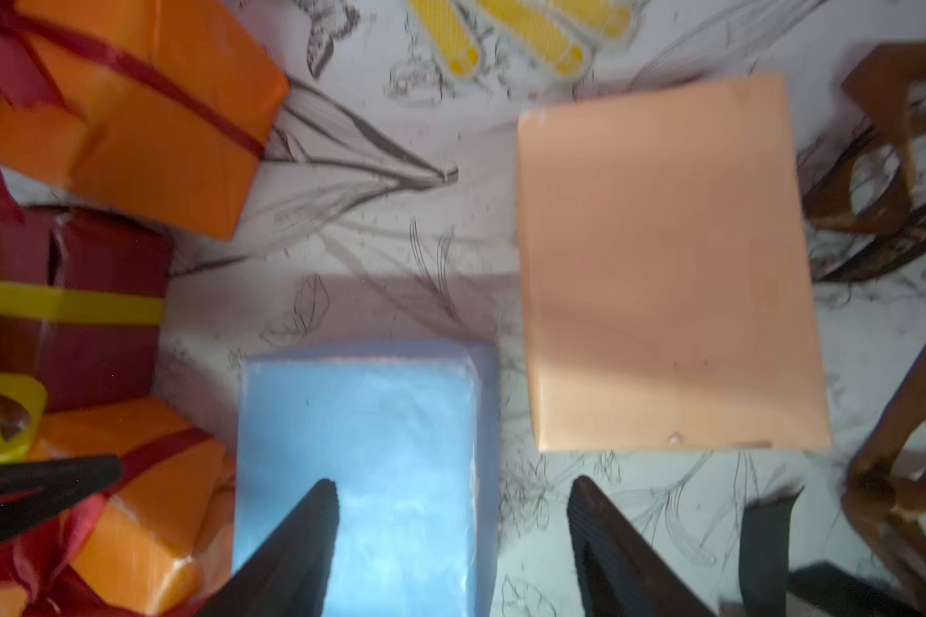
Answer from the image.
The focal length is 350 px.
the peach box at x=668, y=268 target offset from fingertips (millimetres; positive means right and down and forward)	103, -27, 95
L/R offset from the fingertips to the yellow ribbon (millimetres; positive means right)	-251
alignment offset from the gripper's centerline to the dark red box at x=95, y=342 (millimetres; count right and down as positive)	-251, 44
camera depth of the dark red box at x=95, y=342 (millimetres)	242
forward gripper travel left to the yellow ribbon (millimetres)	138
